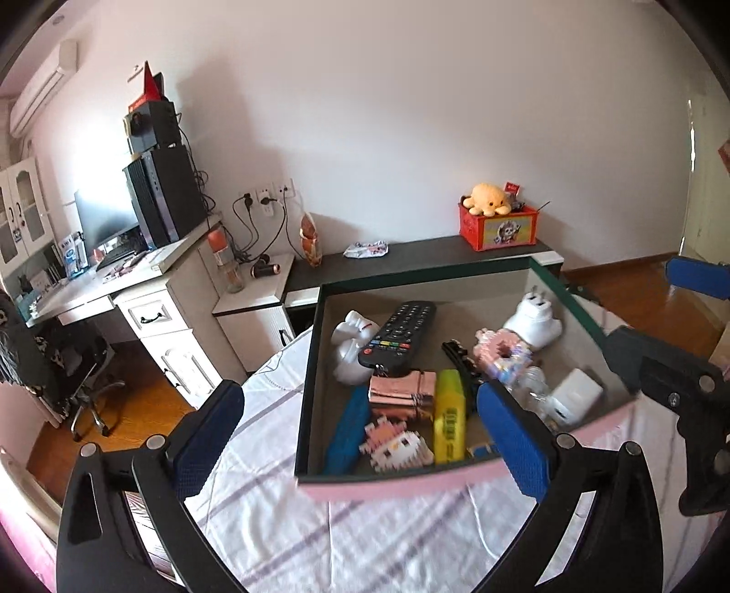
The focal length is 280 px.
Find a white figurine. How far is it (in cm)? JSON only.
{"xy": [348, 346], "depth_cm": 25.4}
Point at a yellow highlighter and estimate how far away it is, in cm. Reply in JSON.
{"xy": [450, 415], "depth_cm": 20.8}
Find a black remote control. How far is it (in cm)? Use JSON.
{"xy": [397, 335], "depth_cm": 25.7}
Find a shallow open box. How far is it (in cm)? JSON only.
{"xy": [315, 365], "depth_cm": 24.2}
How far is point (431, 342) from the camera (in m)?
0.302
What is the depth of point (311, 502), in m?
0.177
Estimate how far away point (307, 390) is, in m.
0.211
